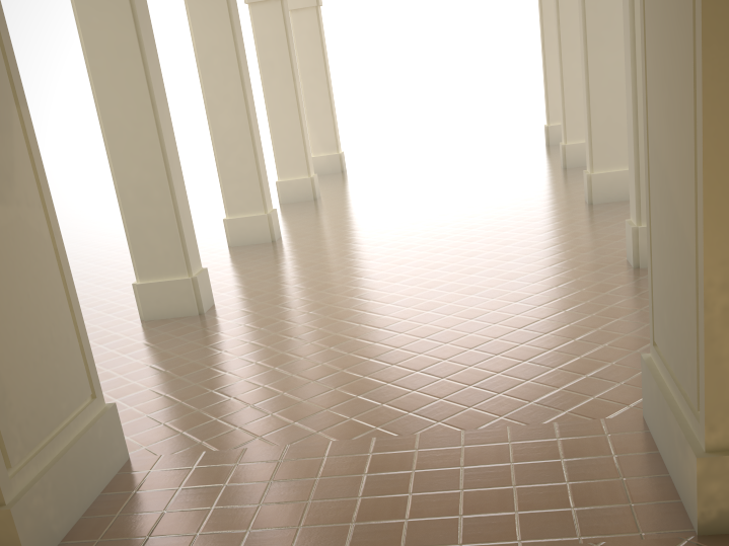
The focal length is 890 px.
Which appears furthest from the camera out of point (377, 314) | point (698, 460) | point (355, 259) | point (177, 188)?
point (355, 259)

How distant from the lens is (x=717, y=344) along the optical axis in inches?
158

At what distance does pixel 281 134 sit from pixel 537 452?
12.5 metres

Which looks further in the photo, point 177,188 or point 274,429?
point 177,188

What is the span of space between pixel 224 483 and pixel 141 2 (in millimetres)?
5712

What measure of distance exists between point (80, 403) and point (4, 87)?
194 cm

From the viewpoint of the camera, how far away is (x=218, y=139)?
43.5ft

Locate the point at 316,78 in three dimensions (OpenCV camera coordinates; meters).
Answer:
(-1.06, -4.29, 20.50)

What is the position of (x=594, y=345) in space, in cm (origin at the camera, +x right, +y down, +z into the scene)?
(183, 58, 705)

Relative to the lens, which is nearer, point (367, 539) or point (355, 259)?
point (367, 539)

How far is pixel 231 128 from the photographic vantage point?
13.2m

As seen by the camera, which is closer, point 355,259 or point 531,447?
point 531,447

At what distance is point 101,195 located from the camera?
927 inches

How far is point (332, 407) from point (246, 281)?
4.85 meters

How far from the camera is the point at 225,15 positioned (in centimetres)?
1283

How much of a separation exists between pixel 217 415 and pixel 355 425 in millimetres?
1201

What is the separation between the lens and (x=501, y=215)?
1301 cm

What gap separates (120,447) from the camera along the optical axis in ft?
19.7

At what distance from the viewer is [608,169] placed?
12.7 metres

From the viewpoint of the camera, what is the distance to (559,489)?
4833 millimetres

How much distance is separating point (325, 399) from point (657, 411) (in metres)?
2.58

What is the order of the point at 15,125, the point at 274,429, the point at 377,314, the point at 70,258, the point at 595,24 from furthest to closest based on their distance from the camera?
the point at 70,258, the point at 595,24, the point at 377,314, the point at 274,429, the point at 15,125

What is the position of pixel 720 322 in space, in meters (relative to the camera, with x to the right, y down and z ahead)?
(1.60, 0.22, 3.99)
